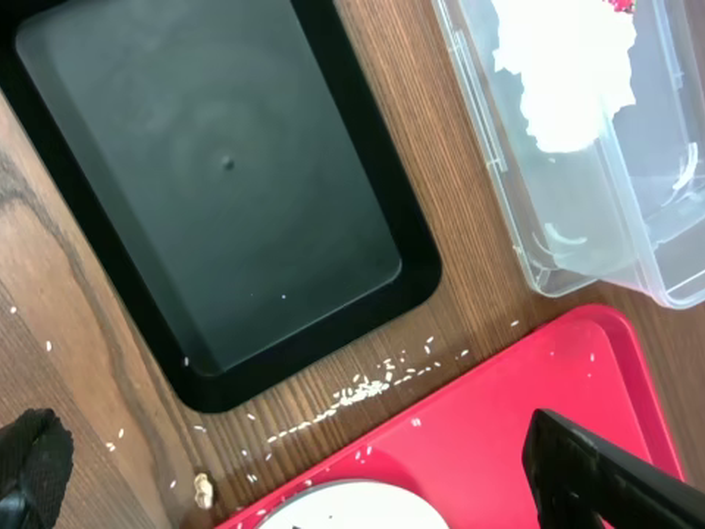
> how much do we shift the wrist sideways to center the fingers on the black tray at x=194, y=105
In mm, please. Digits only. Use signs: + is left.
+65
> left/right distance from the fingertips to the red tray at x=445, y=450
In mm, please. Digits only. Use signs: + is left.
-117
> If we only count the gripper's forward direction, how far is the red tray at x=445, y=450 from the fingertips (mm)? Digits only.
202
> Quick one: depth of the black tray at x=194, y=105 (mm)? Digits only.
303
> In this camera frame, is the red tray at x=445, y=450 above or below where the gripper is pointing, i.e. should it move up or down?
down
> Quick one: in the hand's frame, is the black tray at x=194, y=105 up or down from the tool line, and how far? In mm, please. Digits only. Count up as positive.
+31
